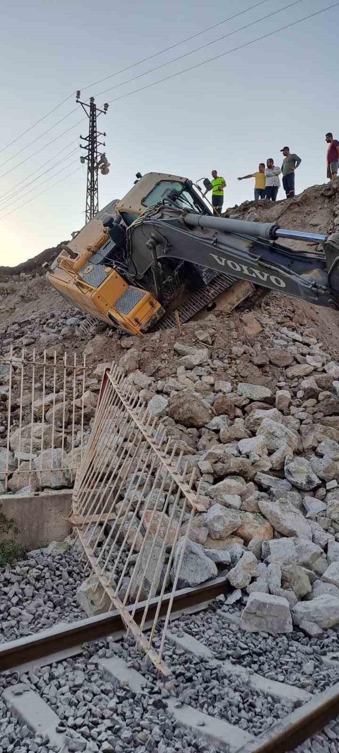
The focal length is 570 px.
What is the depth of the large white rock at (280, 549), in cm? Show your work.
Edges: (261, 550), (295, 550)
Physical size ≈ 28.5 cm
Apparent size = 295 − 261 = 34 px
Depth = focal length × physical size ÷ apparent size = 570 × 28.5 ÷ 34 = 477.8 cm
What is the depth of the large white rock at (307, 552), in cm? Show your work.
Edges: (308, 540), (308, 569)
Physical size ≈ 24.5 cm
Apparent size = 569 − 540 = 29 px
Depth = focal length × physical size ÷ apparent size = 570 × 24.5 ÷ 29 = 481.6 cm
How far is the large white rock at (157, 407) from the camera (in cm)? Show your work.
Edges: (158, 394), (158, 417)
Physical size ≈ 29.9 cm
Apparent size = 417 − 394 = 23 px
Depth = focal length × physical size ÷ apparent size = 570 × 29.9 ÷ 23 = 741.0 cm
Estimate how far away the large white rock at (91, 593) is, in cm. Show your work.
Edges: (86, 579), (106, 612)
Physical size ≈ 28.8 cm
Apparent size = √((106 − 86)² + (612 − 579)²) = 39 px
Depth = focal length × physical size ÷ apparent size = 570 × 28.8 ÷ 39 = 420.9 cm
